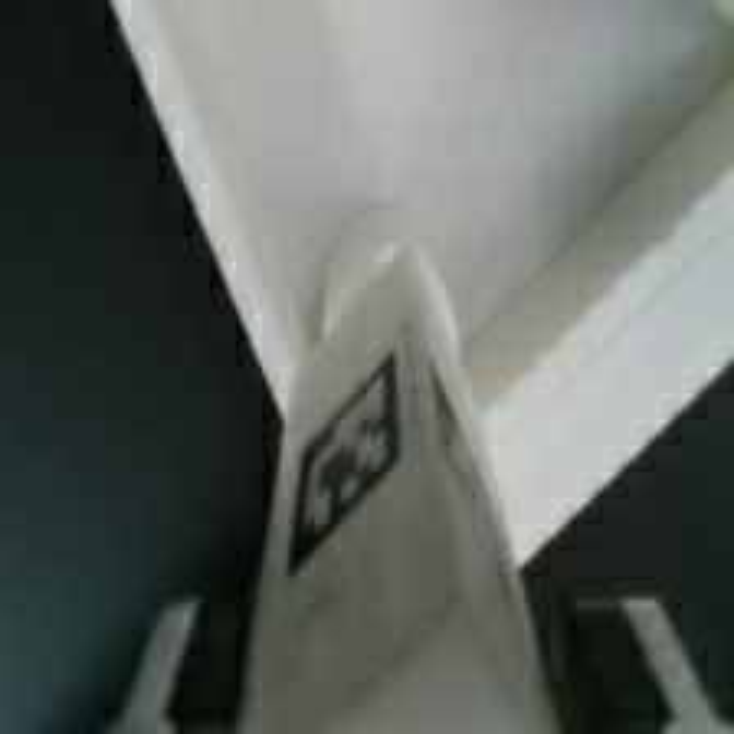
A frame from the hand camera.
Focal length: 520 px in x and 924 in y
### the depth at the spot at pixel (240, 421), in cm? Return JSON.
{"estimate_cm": 15.0}

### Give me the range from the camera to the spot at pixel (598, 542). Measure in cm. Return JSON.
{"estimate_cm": 16.9}

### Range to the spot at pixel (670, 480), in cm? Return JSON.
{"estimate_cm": 16.7}

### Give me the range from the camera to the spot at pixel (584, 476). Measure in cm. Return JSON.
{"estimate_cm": 13.0}

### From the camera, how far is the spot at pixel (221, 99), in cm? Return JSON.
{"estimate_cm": 13.0}

